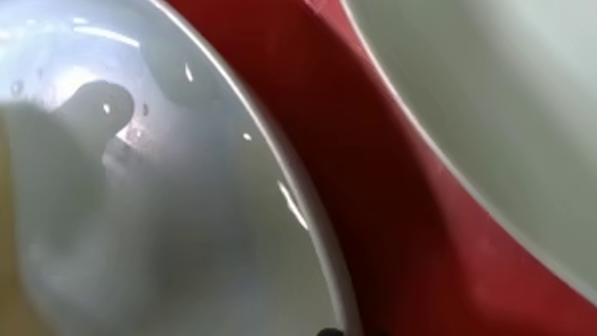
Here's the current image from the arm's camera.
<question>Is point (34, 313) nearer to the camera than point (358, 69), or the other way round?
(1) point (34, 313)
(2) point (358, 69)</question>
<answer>2</answer>
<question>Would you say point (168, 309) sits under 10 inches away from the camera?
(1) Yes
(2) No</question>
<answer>1</answer>
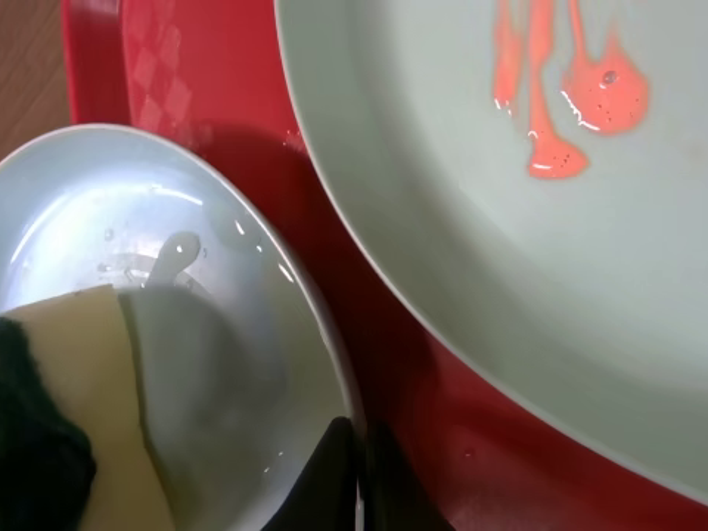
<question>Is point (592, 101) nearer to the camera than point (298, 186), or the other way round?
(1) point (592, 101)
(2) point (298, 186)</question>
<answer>1</answer>
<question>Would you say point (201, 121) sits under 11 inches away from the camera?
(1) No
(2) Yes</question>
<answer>2</answer>
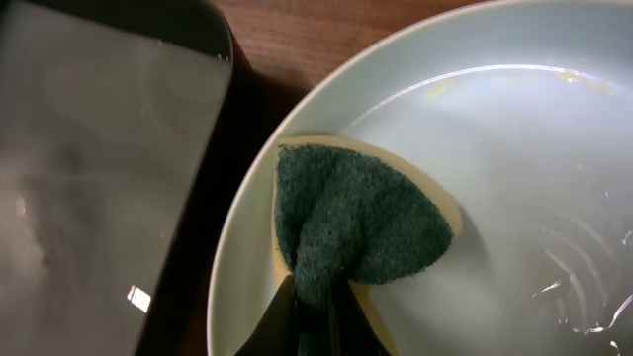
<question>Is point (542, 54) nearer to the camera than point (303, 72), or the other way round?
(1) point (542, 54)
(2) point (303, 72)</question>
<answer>1</answer>
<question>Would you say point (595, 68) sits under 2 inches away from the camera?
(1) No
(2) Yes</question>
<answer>1</answer>
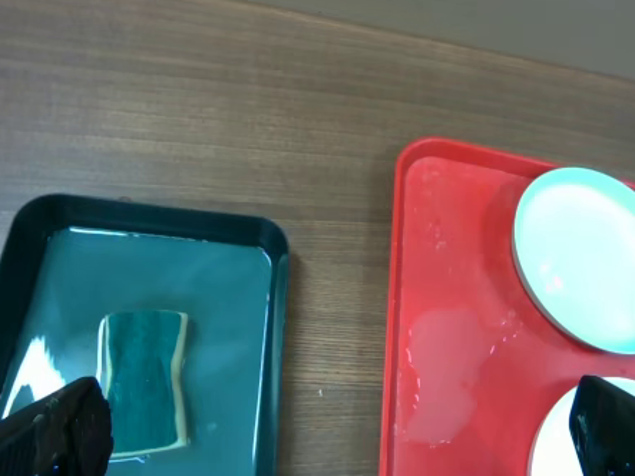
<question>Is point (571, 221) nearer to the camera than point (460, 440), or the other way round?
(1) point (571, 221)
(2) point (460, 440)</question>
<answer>2</answer>
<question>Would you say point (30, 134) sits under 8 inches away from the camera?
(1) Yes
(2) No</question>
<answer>2</answer>
